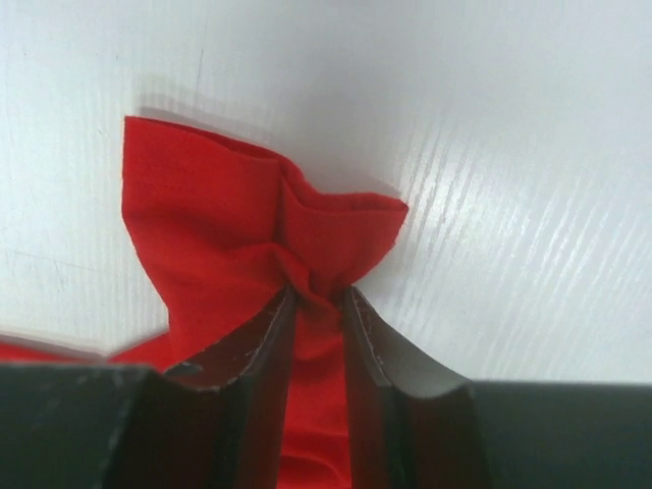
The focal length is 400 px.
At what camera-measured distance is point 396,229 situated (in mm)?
136

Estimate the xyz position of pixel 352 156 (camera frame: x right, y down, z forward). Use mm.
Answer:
(8, -31, 131)

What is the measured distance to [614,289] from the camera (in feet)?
0.461

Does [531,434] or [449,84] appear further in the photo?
[449,84]

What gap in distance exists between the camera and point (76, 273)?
156 mm

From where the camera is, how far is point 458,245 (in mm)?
139

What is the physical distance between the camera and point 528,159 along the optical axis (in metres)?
0.127

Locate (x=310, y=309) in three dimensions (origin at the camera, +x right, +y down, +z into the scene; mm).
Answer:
(-6, 21, 144)

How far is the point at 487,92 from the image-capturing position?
0.120 metres

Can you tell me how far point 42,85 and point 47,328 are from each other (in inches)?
3.88

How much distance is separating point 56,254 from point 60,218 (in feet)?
0.051

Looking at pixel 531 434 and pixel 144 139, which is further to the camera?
pixel 144 139

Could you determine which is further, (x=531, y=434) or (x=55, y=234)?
(x=55, y=234)

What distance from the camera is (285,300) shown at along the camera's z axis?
0.129 m

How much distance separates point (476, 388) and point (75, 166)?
0.153 metres

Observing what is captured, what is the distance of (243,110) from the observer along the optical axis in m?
0.128

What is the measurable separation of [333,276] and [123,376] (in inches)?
4.30

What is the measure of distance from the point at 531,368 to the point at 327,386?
0.264 feet

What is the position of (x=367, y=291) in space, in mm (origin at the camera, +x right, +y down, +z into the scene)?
(15, 16, 149)

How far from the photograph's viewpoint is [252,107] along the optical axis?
128 millimetres

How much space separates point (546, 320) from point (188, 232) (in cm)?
13.4
